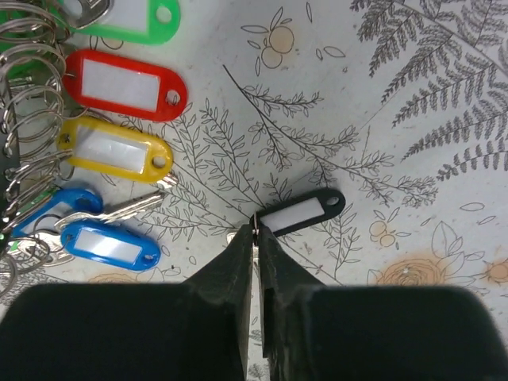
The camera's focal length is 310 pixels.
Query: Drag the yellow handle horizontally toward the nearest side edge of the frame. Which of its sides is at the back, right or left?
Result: Right
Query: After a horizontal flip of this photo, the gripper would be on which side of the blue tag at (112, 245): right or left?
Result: Left
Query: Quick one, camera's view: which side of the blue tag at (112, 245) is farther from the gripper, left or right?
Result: Left
